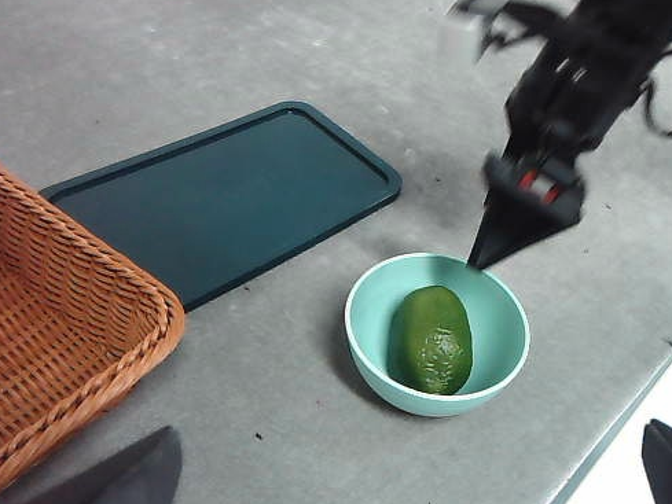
Q1. If you pull the wicker basket located at (76, 323) toward the centre of the photo, on which side of it are you, right or left?
A1. Right.

Q2. Which half of the photo should I crop off to keep the part of the dark tray located at (216, 206), left or right?
A2. Right.

